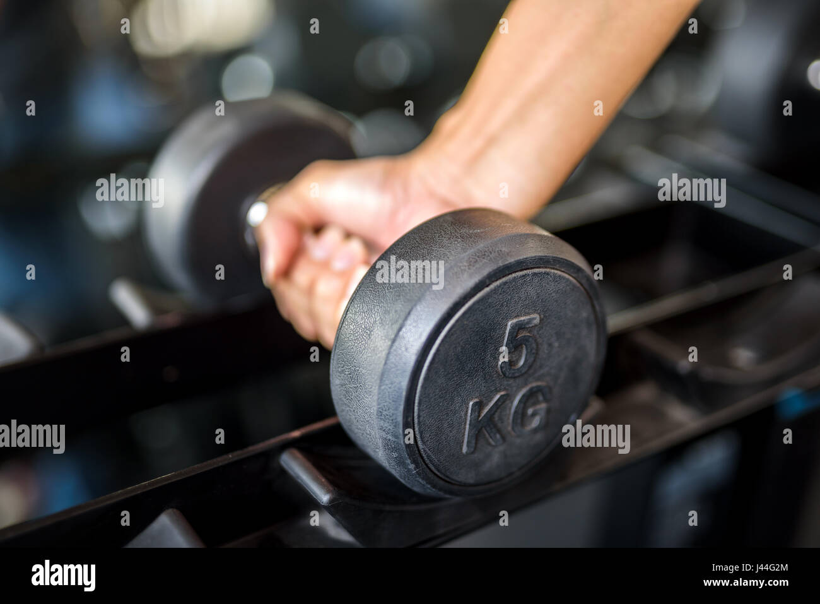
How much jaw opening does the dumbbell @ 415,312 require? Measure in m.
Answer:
0.110
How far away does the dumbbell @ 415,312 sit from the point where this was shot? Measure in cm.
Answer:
48.4
